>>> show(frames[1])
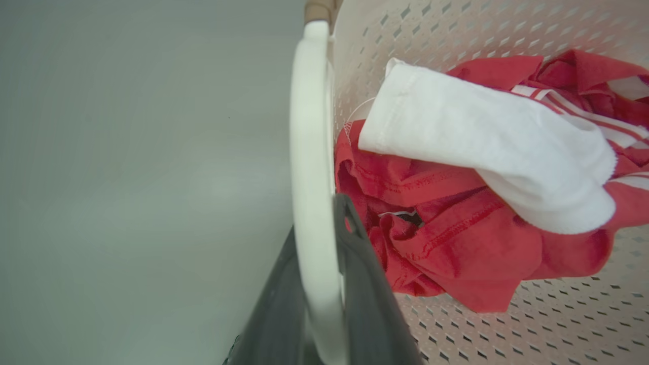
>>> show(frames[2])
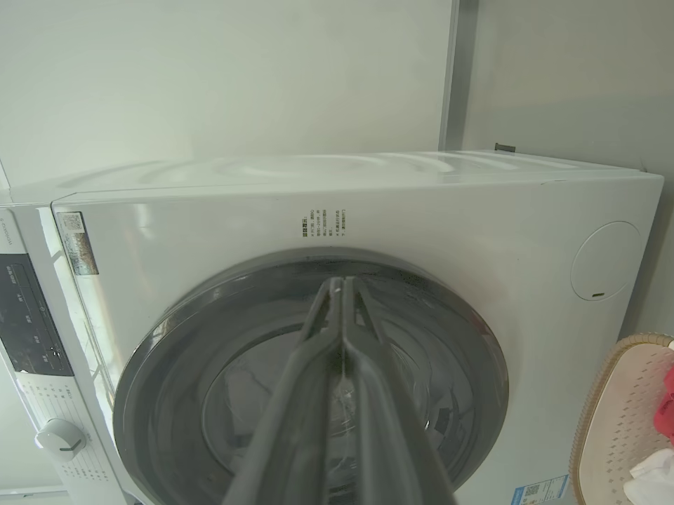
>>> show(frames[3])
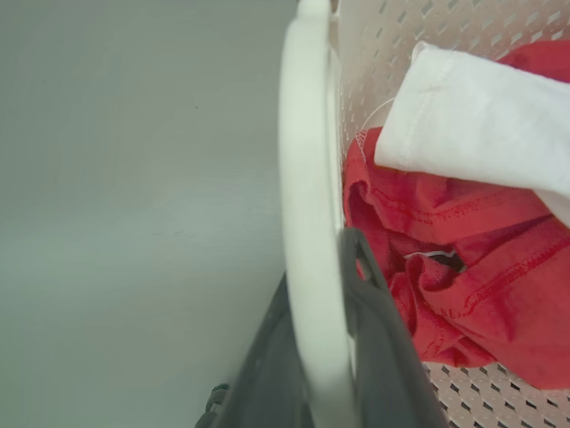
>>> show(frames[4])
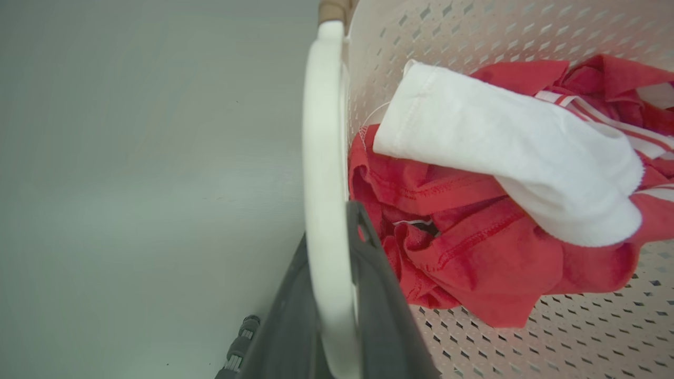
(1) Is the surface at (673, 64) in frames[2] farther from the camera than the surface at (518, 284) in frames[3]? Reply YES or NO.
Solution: YES.
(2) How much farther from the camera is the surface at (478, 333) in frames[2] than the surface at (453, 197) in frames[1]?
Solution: 10.4 inches.
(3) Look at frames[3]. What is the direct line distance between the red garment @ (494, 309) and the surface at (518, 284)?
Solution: 0.7 inches.
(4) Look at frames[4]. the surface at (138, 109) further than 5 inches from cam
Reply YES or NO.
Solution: YES.
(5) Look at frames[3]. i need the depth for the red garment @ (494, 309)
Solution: 5.7 inches.
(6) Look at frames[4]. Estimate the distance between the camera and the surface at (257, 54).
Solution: 13.5 inches.
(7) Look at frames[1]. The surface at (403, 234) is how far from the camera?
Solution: 6.2 inches.
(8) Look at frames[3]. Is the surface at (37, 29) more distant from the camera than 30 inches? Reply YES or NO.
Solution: NO.
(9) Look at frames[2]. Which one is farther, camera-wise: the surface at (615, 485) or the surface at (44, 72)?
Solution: The surface at (44, 72).
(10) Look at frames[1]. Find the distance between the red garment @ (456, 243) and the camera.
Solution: 5.9 inches.
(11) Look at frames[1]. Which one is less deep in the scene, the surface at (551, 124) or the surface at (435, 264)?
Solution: The surface at (551, 124).
